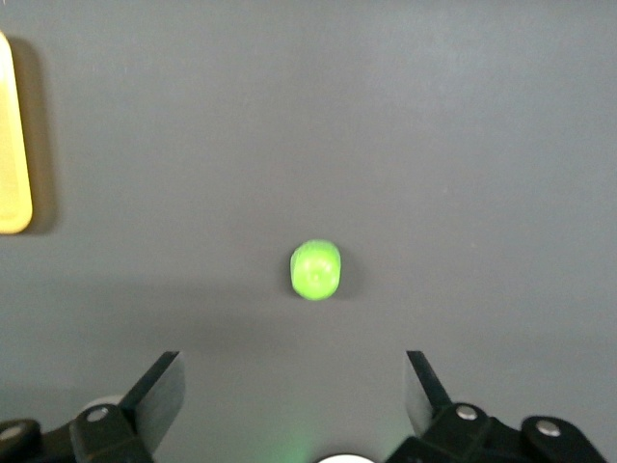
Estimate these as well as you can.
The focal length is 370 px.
Width of the apple located at (315, 269) please. Tell me briefly.
Somewhere near 65 millimetres.
camera to the apple located at (315, 269) distance pls
Tell me briefly.
Looks like 475 millimetres.
